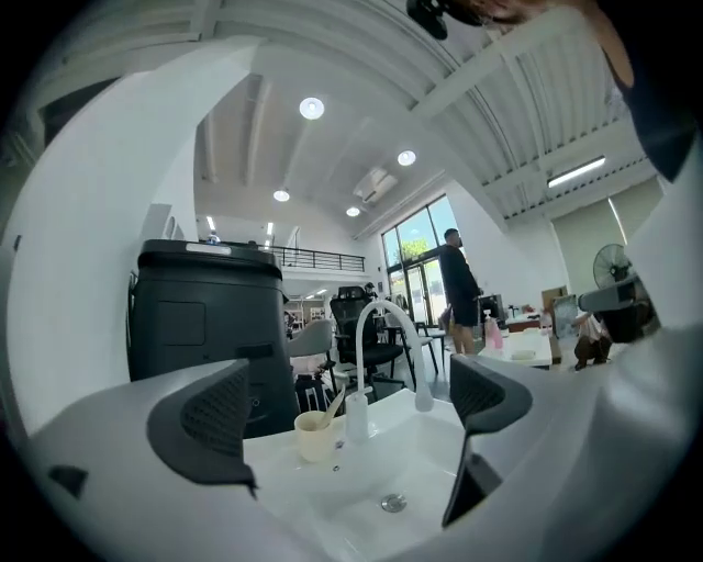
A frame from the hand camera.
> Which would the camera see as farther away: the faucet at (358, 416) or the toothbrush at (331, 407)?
faucet
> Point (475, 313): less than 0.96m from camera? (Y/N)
N
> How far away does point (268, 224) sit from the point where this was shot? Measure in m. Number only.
5.69
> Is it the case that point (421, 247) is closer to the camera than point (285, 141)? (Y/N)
N
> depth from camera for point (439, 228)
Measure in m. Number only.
4.95
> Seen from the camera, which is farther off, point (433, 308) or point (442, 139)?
point (433, 308)
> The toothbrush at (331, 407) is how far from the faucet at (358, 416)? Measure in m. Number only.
0.11
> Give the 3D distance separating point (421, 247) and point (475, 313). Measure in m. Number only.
4.45
